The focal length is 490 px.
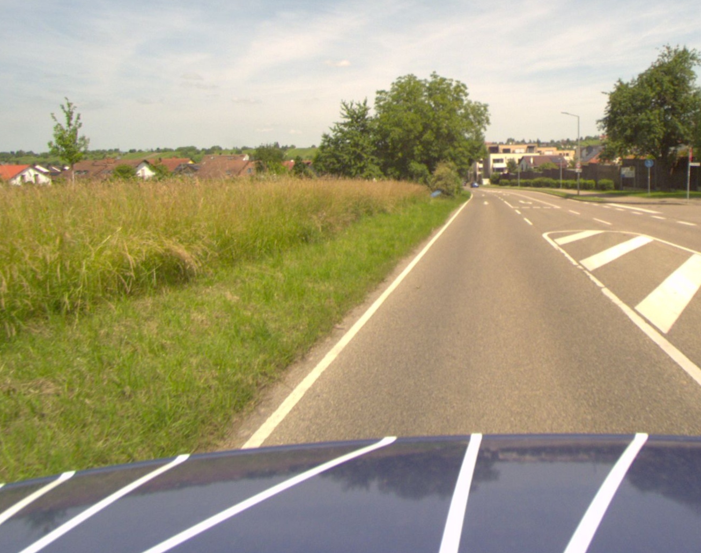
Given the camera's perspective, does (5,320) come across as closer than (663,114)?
Yes

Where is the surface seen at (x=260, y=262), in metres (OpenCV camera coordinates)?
(-1.30, -0.26, 8.38)

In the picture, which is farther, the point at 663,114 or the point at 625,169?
the point at 625,169

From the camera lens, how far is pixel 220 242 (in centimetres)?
774

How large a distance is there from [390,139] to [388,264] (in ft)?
119

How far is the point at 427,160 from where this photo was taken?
4549 cm

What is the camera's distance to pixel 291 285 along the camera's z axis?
726 centimetres

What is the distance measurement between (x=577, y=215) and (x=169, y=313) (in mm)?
20415

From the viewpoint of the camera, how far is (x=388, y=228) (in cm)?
1461

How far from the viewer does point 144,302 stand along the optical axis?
19.7 ft

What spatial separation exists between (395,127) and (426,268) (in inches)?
1424

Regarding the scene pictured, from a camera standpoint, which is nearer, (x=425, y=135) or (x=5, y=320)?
(x=5, y=320)

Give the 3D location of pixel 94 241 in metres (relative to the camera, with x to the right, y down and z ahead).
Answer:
(-2.78, -0.47, 6.51)

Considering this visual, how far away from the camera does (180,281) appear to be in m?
6.42

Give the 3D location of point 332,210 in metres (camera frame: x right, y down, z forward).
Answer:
(-0.36, -1.66, 12.71)

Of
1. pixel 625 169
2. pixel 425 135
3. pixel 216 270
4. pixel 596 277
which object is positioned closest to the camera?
pixel 216 270

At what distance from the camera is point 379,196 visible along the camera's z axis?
59.5 feet

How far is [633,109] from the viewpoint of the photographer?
1320 inches

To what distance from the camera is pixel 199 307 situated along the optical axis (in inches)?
247

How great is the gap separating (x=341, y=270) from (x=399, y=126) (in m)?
38.1

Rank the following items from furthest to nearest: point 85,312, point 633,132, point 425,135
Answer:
point 425,135 > point 633,132 > point 85,312

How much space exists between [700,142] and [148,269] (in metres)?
35.6

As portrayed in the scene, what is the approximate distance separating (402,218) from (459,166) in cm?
2692
